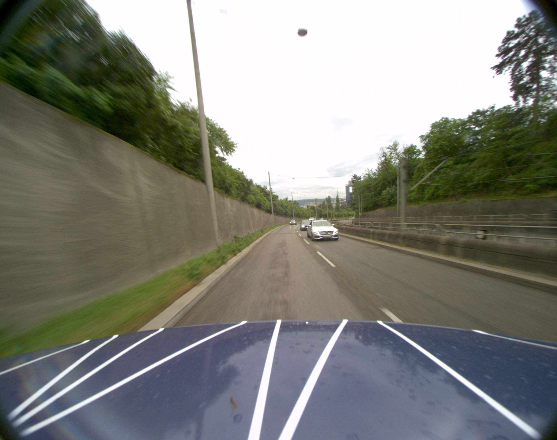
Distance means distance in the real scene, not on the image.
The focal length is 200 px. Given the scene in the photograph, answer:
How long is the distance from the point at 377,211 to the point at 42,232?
59.9 meters

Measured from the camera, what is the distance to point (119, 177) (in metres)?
4.29

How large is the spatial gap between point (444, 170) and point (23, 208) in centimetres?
3946

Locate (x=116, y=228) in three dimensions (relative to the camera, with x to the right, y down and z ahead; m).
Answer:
(-3.34, 0.12, 3.99)

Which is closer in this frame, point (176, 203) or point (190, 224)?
point (176, 203)

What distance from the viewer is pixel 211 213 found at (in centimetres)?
952

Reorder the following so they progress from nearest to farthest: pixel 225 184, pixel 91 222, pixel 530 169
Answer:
1. pixel 91 222
2. pixel 225 184
3. pixel 530 169

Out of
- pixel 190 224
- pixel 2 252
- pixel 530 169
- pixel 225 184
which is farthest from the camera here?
pixel 530 169

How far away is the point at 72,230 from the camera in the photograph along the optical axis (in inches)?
125

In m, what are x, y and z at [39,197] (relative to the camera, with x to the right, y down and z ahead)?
(-3.44, -0.35, 2.80)

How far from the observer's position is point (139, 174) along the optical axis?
4.93 m

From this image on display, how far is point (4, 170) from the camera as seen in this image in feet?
8.13

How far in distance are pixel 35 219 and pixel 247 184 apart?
20981mm

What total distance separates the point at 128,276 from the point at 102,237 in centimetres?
96

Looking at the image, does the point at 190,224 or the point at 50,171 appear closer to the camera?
the point at 50,171

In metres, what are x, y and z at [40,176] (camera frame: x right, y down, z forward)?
(-3.47, -0.67, 2.83)

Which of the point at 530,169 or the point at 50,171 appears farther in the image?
the point at 530,169

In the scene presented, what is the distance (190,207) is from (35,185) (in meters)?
4.56

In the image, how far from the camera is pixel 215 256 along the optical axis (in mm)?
7008

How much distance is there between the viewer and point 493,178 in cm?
2342

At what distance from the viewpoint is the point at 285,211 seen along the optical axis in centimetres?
6407

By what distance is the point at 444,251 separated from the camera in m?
6.49

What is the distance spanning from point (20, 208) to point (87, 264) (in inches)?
46.0
